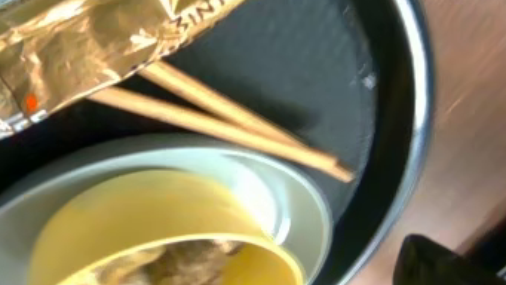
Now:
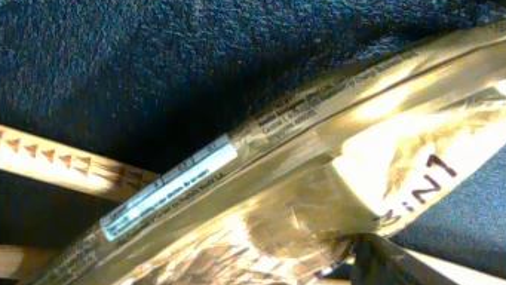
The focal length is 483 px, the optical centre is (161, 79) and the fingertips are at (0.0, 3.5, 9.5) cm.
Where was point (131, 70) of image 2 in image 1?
out of view
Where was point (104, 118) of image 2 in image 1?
out of view
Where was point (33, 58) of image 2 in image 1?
out of view
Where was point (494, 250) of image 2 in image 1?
[270, 104]
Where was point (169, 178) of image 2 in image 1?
out of view
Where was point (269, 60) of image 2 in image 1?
out of view
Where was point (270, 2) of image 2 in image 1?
out of view
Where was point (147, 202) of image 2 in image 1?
out of view
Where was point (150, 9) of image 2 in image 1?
out of view
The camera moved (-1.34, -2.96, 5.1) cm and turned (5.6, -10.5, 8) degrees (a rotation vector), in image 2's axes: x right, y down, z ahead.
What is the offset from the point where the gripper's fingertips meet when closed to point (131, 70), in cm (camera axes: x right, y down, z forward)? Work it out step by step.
Same point in image 1: out of view, so can't triangulate
Estimated depth ≈ 9.3 cm
Right of the camera = (x - centre x) * depth / focal length = (131 - 161) * 9.3 / 483 = -0.6 cm
Down from the camera = (y - centre y) * depth / focal length = (70 - 79) * 9.3 / 483 = -0.2 cm
Offset = (right, down, depth) - fingertips = (-0.6, -0.2, 9.3) - (0.0, 3.5, 9.5) = (-0.6, -3.7, -0.2) cm
Between the fingers? no
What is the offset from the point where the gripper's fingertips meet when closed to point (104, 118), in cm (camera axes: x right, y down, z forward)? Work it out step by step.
Same point in image 1: out of view, so can't triangulate
Estimated depth ≈ 9.7 cm
Right of the camera = (x - centre x) * depth / focal length = (104 - 161) * 9.7 / 483 = -1.1 cm
Down from the camera = (y - centre y) * depth / focal length = (118 - 79) * 9.7 / 483 = 0.8 cm
Offset = (right, down, depth) - fingertips = (-1.1, 0.8, 9.7) - (0.0, 3.5, 9.5) = (-1.1, -2.7, 0.2) cm
Between the fingers? no
